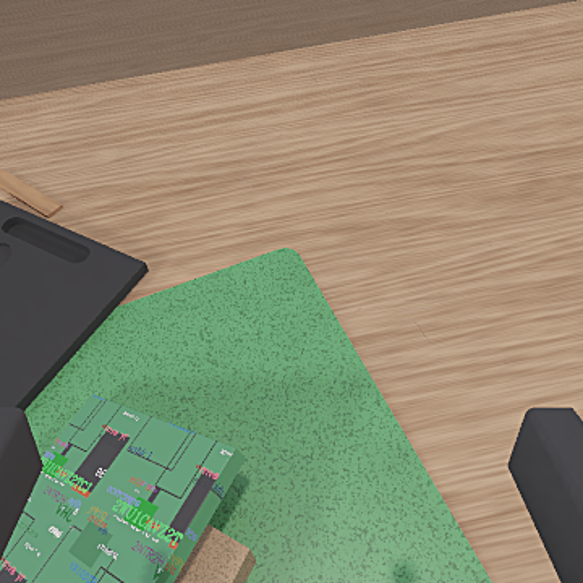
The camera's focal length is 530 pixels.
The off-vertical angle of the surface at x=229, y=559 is 90°.
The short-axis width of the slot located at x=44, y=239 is 2cm.
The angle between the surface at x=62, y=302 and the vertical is 90°.
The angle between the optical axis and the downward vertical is 37°.
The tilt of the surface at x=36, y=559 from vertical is 68°.
